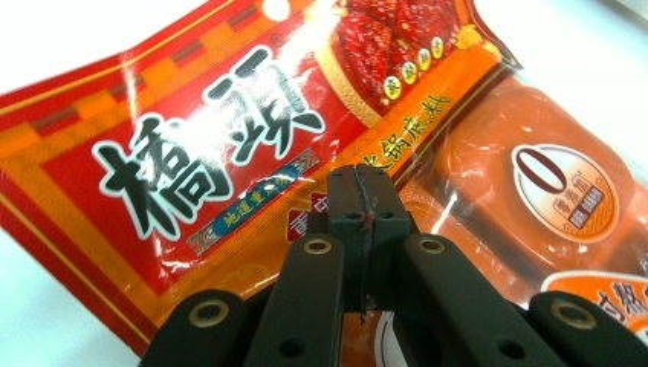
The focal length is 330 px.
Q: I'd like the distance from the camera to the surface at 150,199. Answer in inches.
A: Around 3.9 inches.
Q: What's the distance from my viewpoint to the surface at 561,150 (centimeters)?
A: 12.6 centimeters, roughly.
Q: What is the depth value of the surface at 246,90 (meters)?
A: That's 0.119 meters.
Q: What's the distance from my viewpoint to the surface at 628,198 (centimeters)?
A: About 11.8 centimeters from the camera.
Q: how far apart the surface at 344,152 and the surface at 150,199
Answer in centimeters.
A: The distance is about 6.3 centimeters.
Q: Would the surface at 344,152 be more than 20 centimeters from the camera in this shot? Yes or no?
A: no
